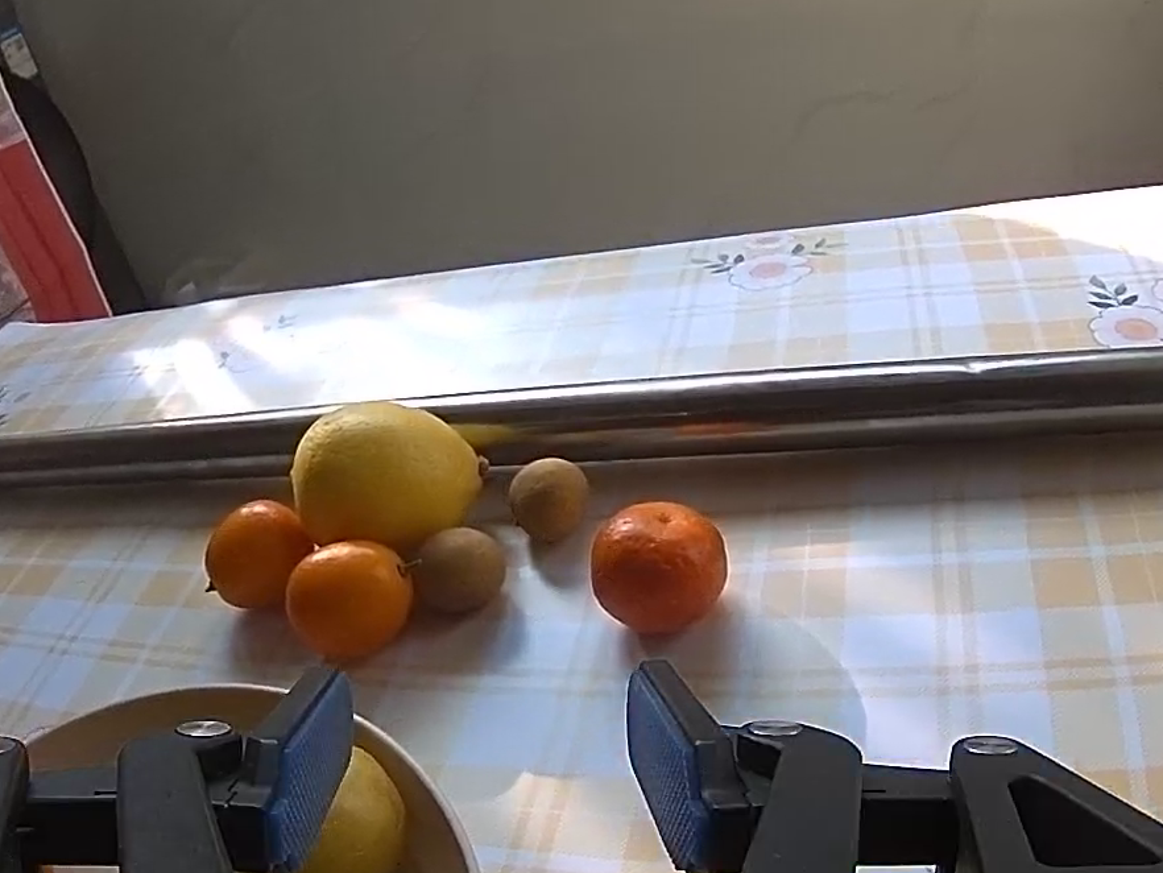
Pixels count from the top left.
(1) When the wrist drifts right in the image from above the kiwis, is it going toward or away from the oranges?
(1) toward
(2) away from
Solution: 1
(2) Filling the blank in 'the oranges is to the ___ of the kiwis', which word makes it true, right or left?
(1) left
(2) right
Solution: 2
